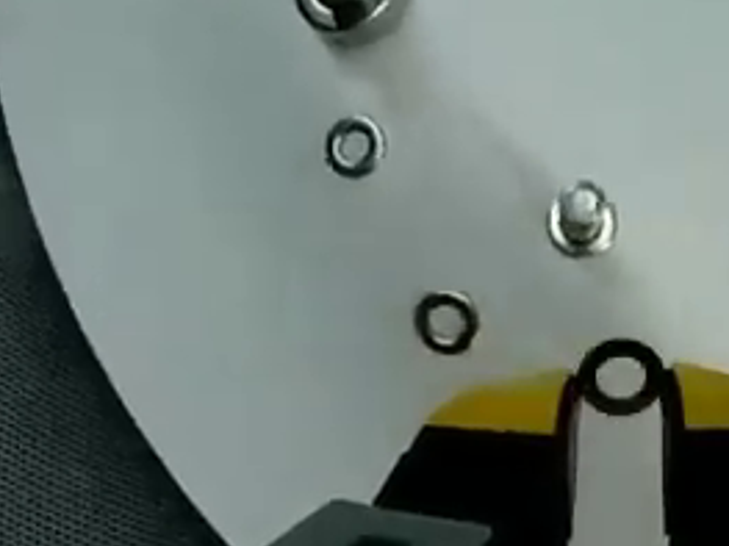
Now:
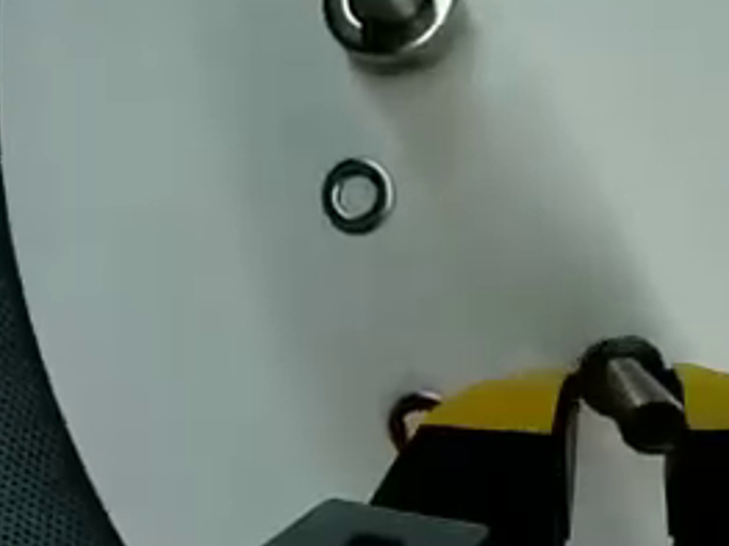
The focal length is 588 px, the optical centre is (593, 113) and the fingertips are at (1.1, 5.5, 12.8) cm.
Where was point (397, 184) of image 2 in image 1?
[383, 131]
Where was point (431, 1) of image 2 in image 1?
out of view
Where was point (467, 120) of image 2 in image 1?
[426, 69]
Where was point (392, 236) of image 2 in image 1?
[385, 173]
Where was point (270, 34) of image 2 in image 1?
[255, 37]
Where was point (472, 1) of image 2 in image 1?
out of view
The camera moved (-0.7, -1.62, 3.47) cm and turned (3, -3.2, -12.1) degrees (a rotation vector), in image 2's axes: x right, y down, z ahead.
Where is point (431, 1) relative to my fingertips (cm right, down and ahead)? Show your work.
In image 1: out of view, so can't triangulate
Depth ≈ 13.7 cm
Right of the camera ≈ -4.0 cm
Down from the camera ≈ -2.7 cm
Offset = (right, down, depth) - fingertips = (-4.0, -2.7, 13.7) - (1.1, 5.5, 12.8) = (-5.1, -8.2, 0.9) cm
Between the fingers? no
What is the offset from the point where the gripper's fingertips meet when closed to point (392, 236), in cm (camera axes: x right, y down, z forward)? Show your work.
In image 1: (385, 173)
Lens distortion: too large to triangulate
Depth ≈ 13.9 cm
Right of the camera ≈ -5.1 cm
Down from the camera ≈ 3.1 cm
Offset = (right, down, depth) - fingertips = (-5.1, 3.1, 13.9) - (1.1, 5.5, 12.8) = (-6.2, -2.4, 1.1) cm
Between the fingers? no
